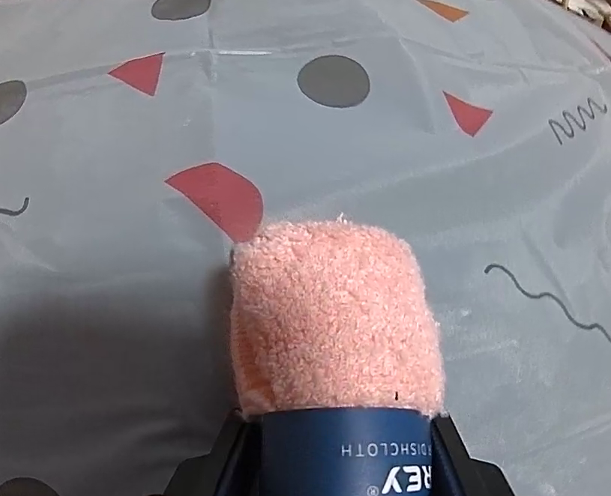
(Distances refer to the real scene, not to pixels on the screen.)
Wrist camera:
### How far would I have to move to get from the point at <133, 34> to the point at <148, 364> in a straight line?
6.3 inches

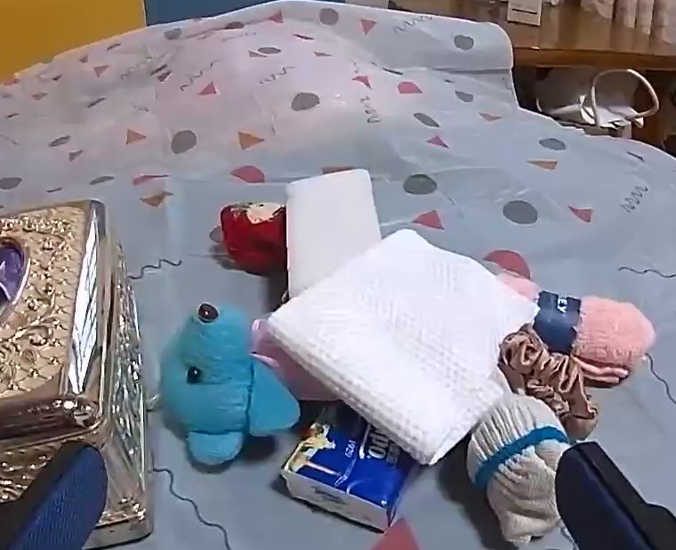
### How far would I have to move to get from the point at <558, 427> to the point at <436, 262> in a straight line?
5.0 inches

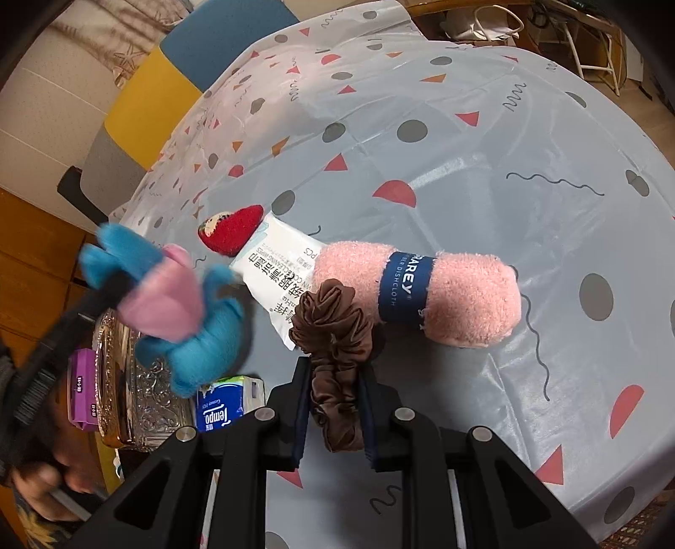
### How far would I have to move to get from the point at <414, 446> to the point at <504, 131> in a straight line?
9.8 inches

